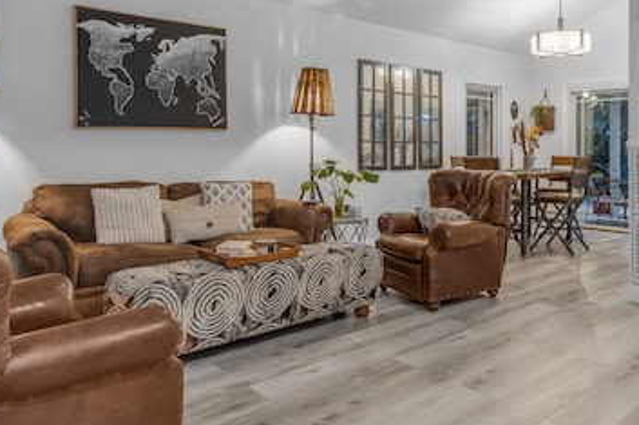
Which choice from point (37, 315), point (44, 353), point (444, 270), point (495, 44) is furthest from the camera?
point (495, 44)

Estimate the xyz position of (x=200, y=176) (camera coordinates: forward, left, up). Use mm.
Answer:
(5113, 1041, 344)

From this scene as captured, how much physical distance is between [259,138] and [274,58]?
31.3 inches

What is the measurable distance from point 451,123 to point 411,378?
4.90m

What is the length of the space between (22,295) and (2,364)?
0.73 meters

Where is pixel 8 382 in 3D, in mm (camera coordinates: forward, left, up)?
(1754, 868, -468)

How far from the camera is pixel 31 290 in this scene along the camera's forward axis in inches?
95.3

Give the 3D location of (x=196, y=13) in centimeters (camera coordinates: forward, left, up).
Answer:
(493, 108, 178)

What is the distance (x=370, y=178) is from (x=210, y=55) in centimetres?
188

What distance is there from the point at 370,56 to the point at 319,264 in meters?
3.42

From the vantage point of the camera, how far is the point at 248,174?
17.6ft

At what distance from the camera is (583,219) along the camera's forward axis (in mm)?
7631

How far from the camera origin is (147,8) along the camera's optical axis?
4.69 meters

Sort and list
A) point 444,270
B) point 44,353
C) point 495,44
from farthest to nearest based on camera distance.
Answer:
1. point 495,44
2. point 444,270
3. point 44,353

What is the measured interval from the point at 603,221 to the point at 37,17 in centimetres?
694

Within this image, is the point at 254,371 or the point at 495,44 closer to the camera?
the point at 254,371

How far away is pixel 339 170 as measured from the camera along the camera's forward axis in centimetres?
569

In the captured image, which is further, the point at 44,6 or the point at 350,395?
the point at 44,6

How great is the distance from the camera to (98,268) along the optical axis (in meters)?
3.73

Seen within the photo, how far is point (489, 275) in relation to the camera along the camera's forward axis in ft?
13.3

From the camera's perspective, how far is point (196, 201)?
471cm

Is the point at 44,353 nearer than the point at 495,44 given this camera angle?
Yes

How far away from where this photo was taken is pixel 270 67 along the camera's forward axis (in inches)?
212
